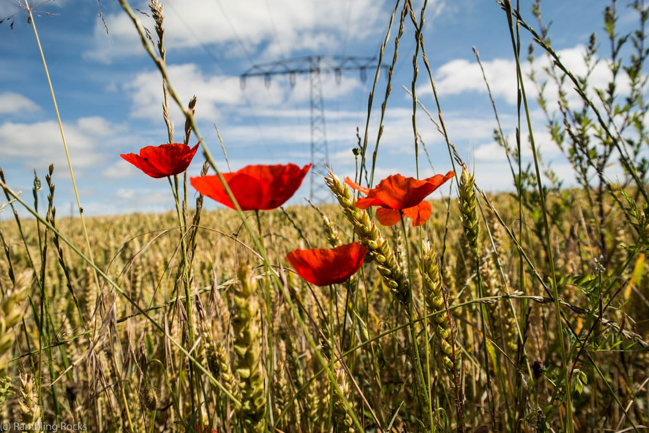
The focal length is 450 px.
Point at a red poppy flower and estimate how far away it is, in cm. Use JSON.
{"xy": [254, 185], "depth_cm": 22.8}
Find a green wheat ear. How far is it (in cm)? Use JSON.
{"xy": [371, 240], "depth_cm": 27.6}
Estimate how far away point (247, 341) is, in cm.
19.8
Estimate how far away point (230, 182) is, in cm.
22.7
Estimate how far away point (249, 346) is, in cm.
19.8
